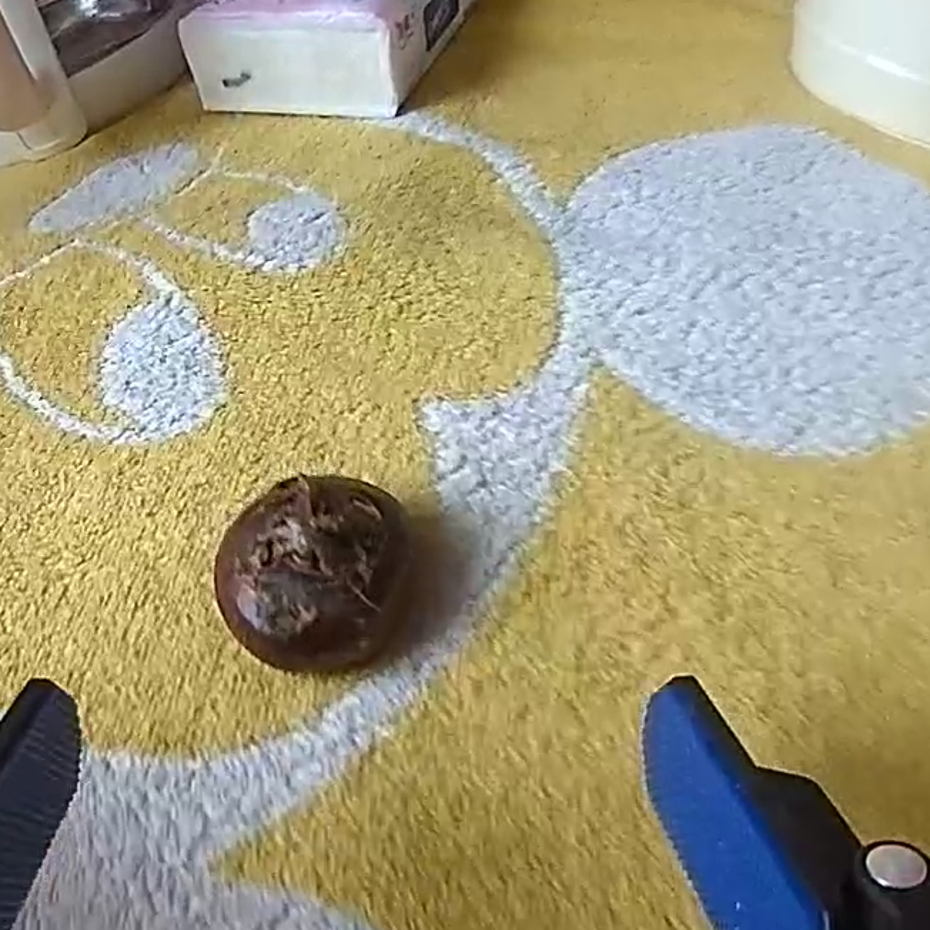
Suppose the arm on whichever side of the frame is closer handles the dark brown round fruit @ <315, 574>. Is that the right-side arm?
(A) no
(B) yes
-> A
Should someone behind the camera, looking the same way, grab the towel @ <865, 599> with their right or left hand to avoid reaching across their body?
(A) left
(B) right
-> B
